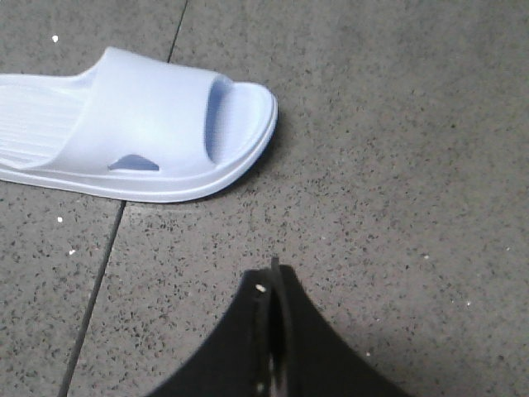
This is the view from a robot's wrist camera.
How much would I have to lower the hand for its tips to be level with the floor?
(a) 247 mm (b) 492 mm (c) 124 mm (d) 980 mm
(c) 124 mm

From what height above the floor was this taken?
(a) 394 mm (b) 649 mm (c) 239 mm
(c) 239 mm

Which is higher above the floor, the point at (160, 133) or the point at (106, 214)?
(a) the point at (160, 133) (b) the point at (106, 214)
(a) the point at (160, 133)

